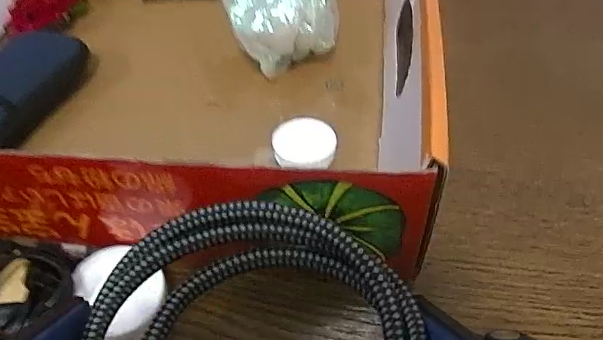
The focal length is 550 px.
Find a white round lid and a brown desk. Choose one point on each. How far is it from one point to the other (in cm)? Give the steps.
White round lid: at (303, 143), depth ≈ 26.3 cm
Brown desk: at (579, 173), depth ≈ 24.3 cm
Gap in the image plane ≈ 14.2 cm
Depth gap = 26.3 - 24.3 = 2.0 cm
Distance = √(gap in the image plane² + depth gap²) = √(14.2² + 2.0²) = 14.3 cm
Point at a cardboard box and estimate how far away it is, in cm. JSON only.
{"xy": [68, 191], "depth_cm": 20.6}
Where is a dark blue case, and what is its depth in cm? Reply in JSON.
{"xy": [9, 95], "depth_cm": 29.1}
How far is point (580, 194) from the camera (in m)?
0.235
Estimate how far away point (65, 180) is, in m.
0.200
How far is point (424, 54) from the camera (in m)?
0.213
